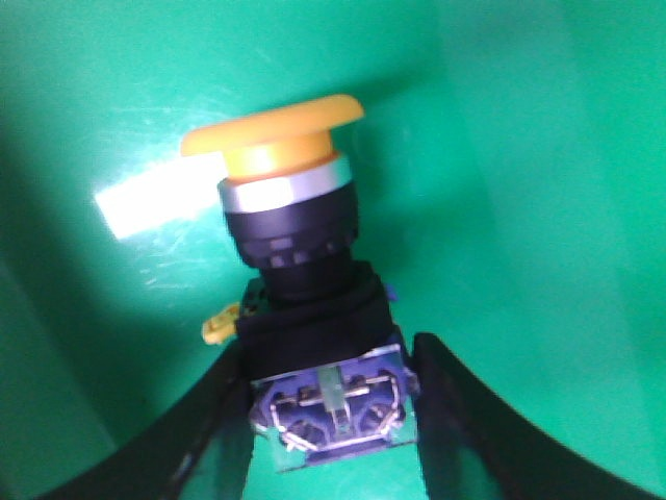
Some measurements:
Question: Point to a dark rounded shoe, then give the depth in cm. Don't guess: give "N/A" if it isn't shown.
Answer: N/A

Question: Need to know the nearer one: the surface at (650,393) or the surface at (386,17).
Answer: The surface at (386,17).

Question: Distance of the button at (302,282) from the lens? Don't guess: give "N/A" if it isn't shown.
Answer: 10.6 cm.

Question: Is the surface at (285,296) more in the foreground than the surface at (180,432)?
Answer: No.

